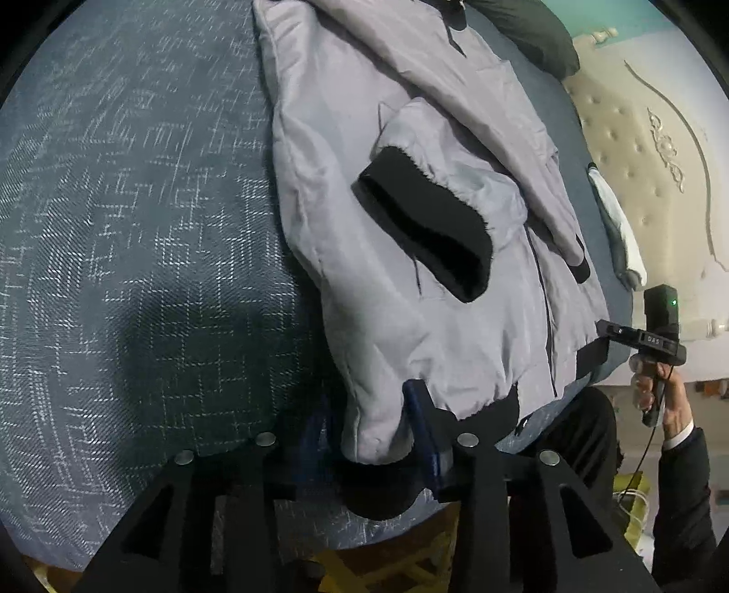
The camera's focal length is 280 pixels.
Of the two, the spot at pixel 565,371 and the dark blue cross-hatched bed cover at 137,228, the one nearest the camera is the dark blue cross-hatched bed cover at 137,228.
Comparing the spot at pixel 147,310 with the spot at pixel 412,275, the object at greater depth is the spot at pixel 412,275.
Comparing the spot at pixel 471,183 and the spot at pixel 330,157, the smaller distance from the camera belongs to the spot at pixel 330,157.
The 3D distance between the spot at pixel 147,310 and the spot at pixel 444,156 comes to 19.7 centimeters.
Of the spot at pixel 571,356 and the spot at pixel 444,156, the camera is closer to the spot at pixel 444,156.
